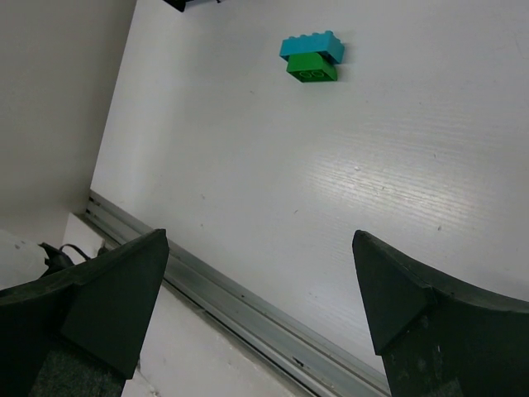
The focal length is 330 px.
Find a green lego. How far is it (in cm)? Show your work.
Position in the image: (309, 68)
Edges: (287, 68), (334, 66)
Apparent size = √((334 − 287)² + (68 − 66)²) = 47 px
Physical size ≈ 5.0 cm
Depth = focal length × physical size / apparent size = 330 × 5.0 / 47 = 35.1 cm
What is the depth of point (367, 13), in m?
0.334
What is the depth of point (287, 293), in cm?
35.3
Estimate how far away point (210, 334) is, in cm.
41.1
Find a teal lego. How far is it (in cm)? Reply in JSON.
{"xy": [326, 45], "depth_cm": 32.5}
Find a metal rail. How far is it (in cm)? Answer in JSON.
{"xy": [322, 367], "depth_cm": 32.0}
